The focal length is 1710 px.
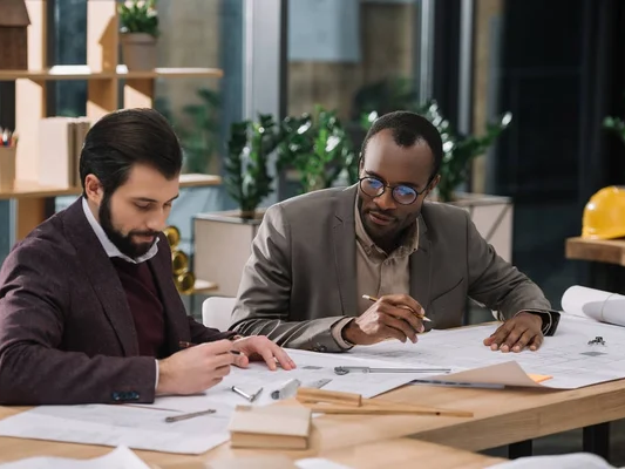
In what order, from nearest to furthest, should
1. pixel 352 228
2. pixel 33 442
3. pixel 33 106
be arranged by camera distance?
pixel 33 442, pixel 352 228, pixel 33 106

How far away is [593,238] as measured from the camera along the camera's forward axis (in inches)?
284

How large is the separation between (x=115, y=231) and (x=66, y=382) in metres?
0.40

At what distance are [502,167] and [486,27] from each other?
3.24 ft

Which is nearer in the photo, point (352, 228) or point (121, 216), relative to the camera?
point (121, 216)

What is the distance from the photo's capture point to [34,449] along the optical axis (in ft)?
9.78

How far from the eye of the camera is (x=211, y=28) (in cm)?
830

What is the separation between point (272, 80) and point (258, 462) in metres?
5.85

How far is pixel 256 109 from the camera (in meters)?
8.63

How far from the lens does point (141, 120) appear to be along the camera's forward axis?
11.6ft

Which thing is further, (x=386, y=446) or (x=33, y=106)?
(x=33, y=106)

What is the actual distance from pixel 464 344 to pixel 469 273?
64 centimetres

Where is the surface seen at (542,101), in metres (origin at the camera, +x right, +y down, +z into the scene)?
(1.49, -0.86, 11.07)

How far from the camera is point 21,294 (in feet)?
11.2

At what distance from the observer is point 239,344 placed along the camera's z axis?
3.85m

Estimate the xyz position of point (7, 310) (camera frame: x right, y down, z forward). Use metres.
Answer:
(-0.60, 0.15, 3.39)

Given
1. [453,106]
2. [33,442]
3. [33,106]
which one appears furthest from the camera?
[453,106]

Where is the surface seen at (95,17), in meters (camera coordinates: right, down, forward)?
(-0.86, -0.86, 6.79)

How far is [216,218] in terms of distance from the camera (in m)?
7.40

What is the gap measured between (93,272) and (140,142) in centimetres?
30

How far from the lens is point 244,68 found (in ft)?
28.1

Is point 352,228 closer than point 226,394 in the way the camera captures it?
No

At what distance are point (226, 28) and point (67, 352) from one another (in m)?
5.15
